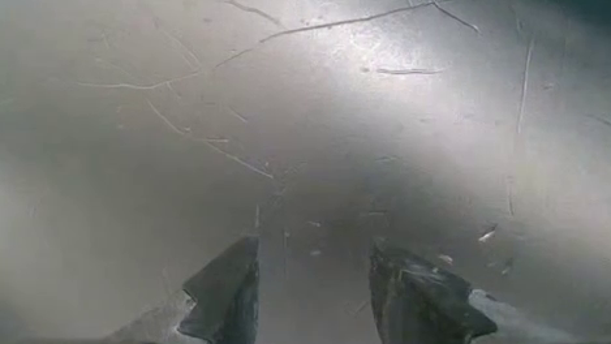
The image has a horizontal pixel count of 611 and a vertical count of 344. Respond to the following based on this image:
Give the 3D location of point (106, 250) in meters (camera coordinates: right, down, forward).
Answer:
(-0.094, 0.037, 0.191)

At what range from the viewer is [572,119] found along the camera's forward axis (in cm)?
16.1

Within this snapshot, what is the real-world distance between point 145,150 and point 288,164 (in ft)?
0.221

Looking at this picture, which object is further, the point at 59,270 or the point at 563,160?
the point at 59,270

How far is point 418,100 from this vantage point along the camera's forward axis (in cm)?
17.0

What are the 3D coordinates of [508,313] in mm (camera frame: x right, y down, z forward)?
(31, 22, 67)

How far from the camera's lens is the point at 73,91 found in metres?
0.195

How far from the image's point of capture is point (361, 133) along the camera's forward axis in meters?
0.173

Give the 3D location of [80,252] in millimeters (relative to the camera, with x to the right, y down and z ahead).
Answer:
(-109, 39, 193)

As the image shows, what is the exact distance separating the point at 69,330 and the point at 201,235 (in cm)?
8.5

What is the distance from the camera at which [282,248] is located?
0.583 ft

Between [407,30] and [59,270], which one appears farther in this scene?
[59,270]

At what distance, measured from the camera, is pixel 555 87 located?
0.162 m

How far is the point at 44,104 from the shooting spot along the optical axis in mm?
197

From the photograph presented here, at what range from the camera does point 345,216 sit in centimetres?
17.4

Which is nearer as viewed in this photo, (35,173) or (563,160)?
(563,160)

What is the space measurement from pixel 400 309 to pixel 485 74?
4.57 inches

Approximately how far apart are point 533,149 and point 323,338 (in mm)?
110

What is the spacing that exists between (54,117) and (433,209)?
180 millimetres

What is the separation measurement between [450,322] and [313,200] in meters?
0.113

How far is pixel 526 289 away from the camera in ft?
0.535
